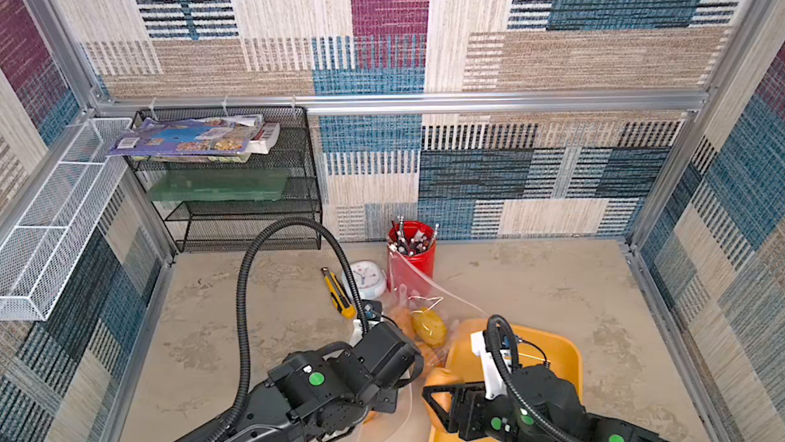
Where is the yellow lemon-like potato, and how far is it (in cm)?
(430, 328), 95.9 cm
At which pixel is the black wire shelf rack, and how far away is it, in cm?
(229, 178), 105.8 cm
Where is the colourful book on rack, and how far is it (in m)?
(217, 137), 0.832 m
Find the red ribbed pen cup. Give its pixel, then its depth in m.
(411, 244), 1.013 m
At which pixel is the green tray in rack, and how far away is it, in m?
(223, 185), 0.983 m
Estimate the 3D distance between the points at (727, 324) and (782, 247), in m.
0.196
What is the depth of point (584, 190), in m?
1.163
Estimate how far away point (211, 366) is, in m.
1.015
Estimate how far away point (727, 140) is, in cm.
93.9
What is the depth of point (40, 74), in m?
0.822
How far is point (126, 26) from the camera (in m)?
0.846
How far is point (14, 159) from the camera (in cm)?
76.2
